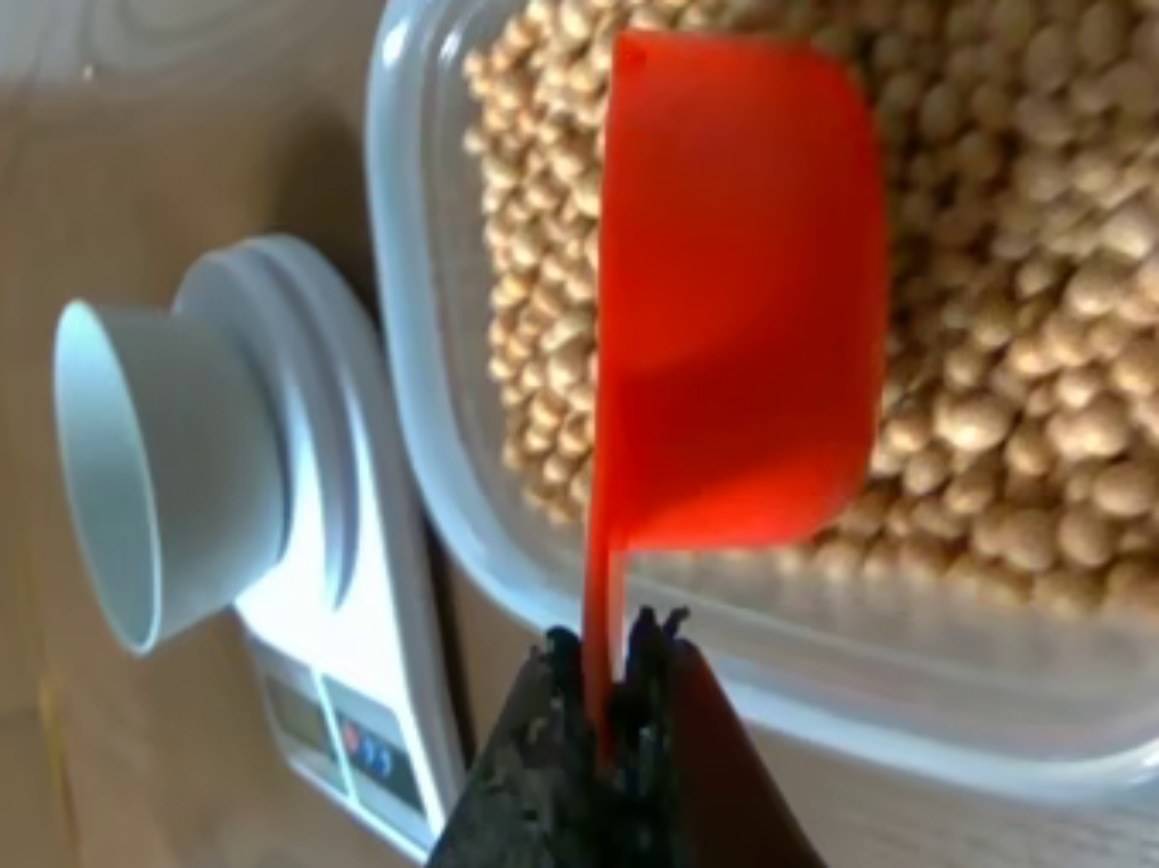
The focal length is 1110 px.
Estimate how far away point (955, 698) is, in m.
0.12
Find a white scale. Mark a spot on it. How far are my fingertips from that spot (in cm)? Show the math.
Where the fingertips would meet: at (578, 747), depth: about 9.5 cm
White scale: at (336, 613), depth: about 38.0 cm
Forward = object depth - fingertip depth = 38.0 - 9.5 = 28.5 cm
Right of the fingertips: about -8.4 cm
Down from the fingertips: about 5.9 cm
Total distance = sqrt(forward^2 + right^2 + down^2) = sqrt(28.5^2 + (-8.4)^2 + 5.9^2) = 30.3 cm
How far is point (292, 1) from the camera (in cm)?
39.4
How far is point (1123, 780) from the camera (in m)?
0.11
